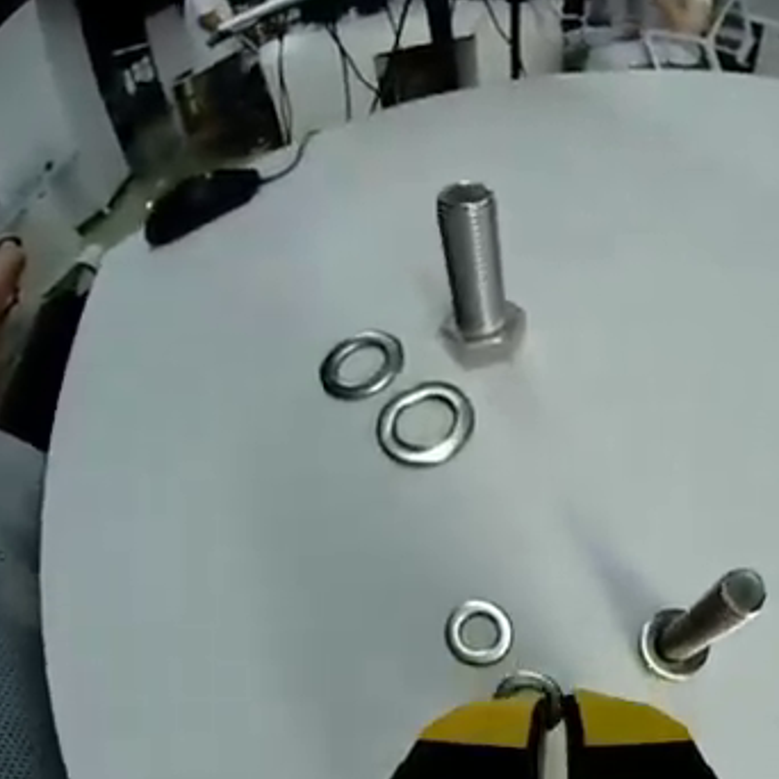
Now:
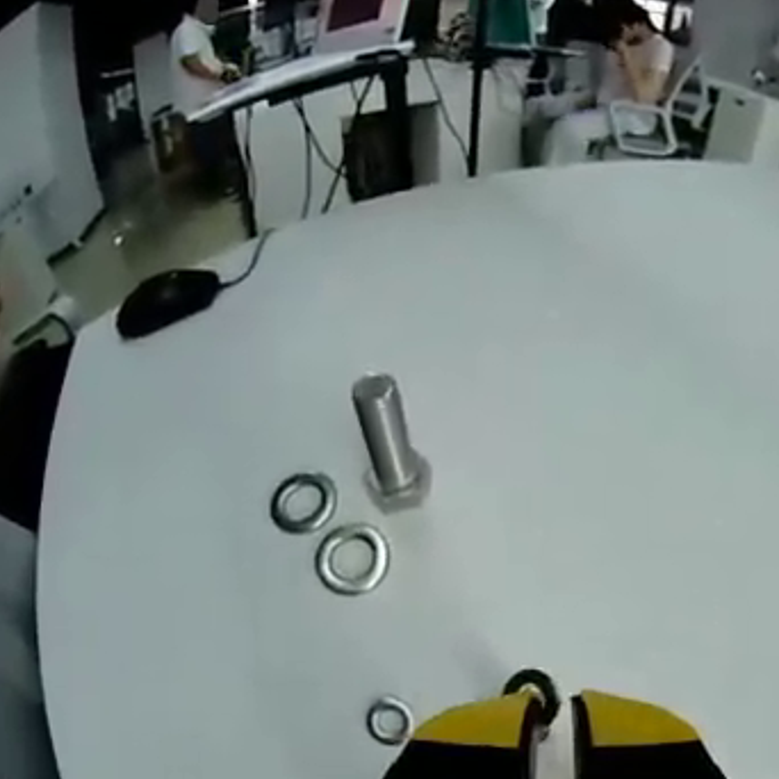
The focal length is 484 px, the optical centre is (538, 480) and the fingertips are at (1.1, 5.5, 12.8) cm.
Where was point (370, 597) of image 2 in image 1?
[448, 467]
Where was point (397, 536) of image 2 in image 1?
[481, 394]
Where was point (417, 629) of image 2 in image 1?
[513, 504]
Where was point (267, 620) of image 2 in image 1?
[313, 506]
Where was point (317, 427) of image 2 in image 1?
[378, 289]
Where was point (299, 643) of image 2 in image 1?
[354, 531]
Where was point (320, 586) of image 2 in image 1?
[384, 458]
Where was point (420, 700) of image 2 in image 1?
[513, 604]
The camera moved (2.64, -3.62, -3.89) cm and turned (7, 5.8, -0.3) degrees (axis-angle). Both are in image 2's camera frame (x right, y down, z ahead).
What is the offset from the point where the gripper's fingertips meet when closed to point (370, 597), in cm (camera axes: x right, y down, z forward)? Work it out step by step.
In image 1: (448, 467)
Lens distortion: too large to triangulate
Depth by eye ≈ 19.8 cm
Right of the camera ≈ -7.3 cm
Down from the camera ≈ 5.2 cm
From the fingertips = (right, down, depth) - fingertips = (-7.3, 5.2, 19.8) - (1.1, 5.5, 12.8) = (-8.4, -0.3, 7.0) cm
Would closing now pinch that exact spot? no
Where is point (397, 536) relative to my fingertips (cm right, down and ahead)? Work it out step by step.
In image 1: (481, 394)
Lens distortion: small
Corrected for the turn = (481, 394) rotated by (-7, -5.8, 0.3) degrees = (432, 453)
Parallax in y = 453 - 536 = -83 px
Pixels from centre = 453 - 480 = -27 px
Depth = (focal length × move down - pixels from centre × move ahead) / parallax = (484 × (-3.62) - (-27) × (-3.89)) / (-83) = (-1752.08 - 105.03) / (-83) = -1857.11 / (-83) = 22.4 cm
Right of the camera ≈ -6.7 cm
Down from the camera ≈ 2.7 cm
From the fingertips = (right, down, depth) - fingertips = (-6.7, 2.7, 22.4) - (1.1, 5.5, 12.8) = (-7.8, -2.8, 9.6) cm
Would closing now pinch that exact spot? no
